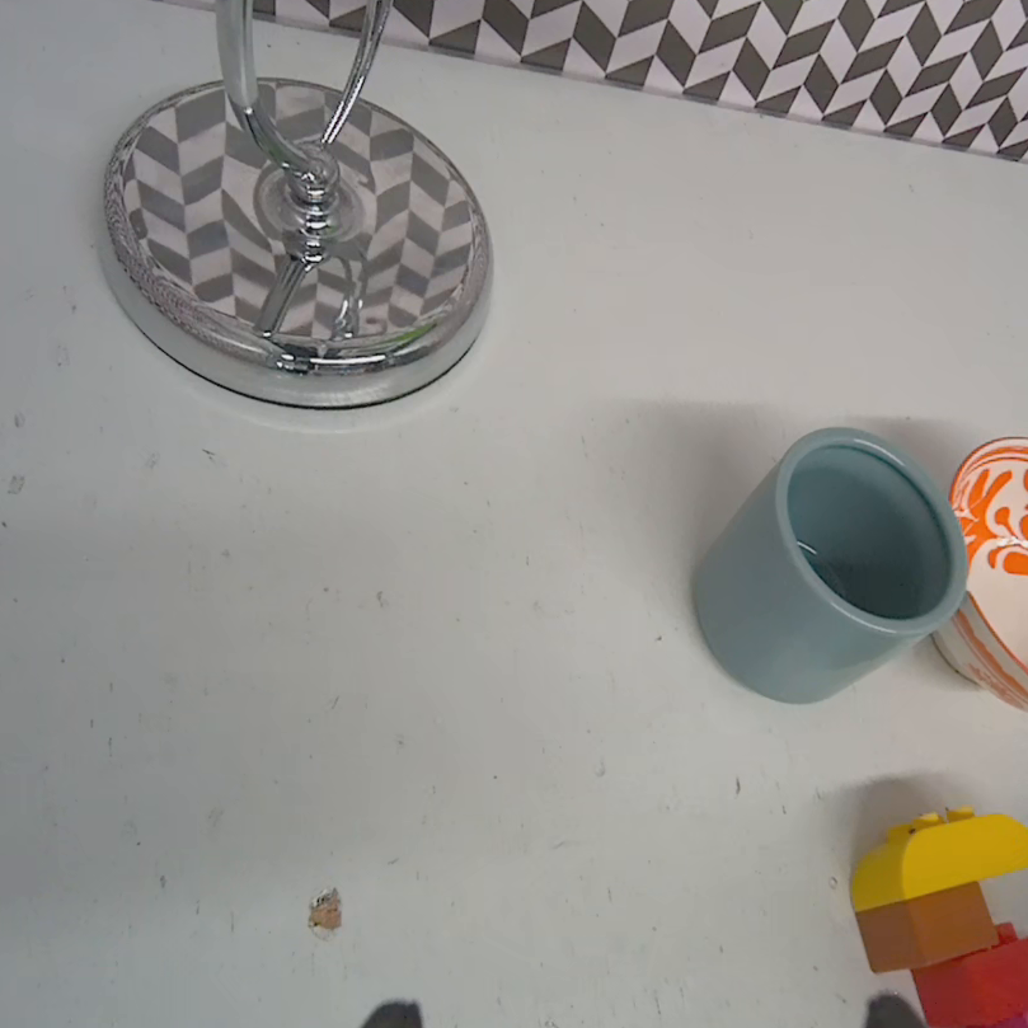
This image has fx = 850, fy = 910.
Prompt: Longest side of the blue-grey cup at pixel x=808, y=614 — how long, in centimeters?
Response: 9.8

Prompt: Compute the depth of the blue-grey cup at pixel x=808, y=614 in camera coordinates. Answer in centimeters.
Response: 28.2

